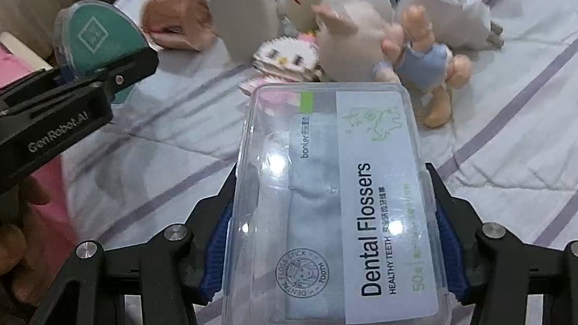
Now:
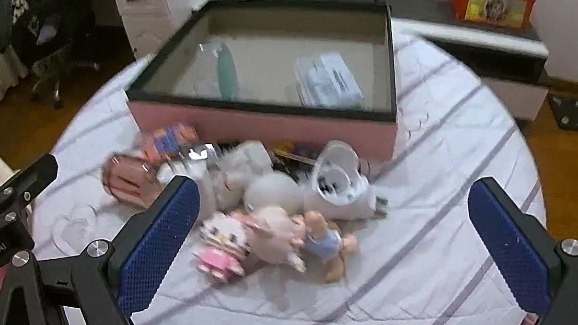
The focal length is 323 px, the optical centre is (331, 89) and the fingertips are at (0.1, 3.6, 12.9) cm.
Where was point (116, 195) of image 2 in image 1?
[156, 38]
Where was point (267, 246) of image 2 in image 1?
[347, 50]
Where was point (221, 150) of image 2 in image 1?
out of view
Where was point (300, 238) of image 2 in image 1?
[395, 41]
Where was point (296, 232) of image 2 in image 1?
[390, 33]
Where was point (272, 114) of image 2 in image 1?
out of view
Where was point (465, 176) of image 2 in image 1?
out of view
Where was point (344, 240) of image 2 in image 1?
[454, 59]
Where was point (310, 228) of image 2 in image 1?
[409, 32]
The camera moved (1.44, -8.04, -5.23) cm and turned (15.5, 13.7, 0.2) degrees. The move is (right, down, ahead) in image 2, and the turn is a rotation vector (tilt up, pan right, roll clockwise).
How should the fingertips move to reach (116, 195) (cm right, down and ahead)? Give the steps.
Match in image 1: (156, 38)
Lens distortion: too large to triangulate
Depth by eye ≈ 23.7 cm
Right of the camera ≈ -19.8 cm
Down from the camera ≈ 9.7 cm
Offset = (right, down, depth) - fingertips = (-19.8, 9.7, 23.7) - (0.1, 3.6, 12.9) = (-19.9, 6.1, 10.8) cm
Is that point where the fingertips would close? no
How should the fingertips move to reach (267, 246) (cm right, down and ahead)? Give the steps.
Match in image 1: (347, 50)
Lens distortion: too large to triangulate
Depth by eye ≈ 18.9 cm
Right of the camera ≈ -4.2 cm
Down from the camera ≈ 10.2 cm
Offset = (right, down, depth) - fingertips = (-4.2, 10.2, 18.9) - (0.1, 3.6, 12.9) = (-4.3, 6.6, 6.0) cm
Is that point where the fingertips would close? no
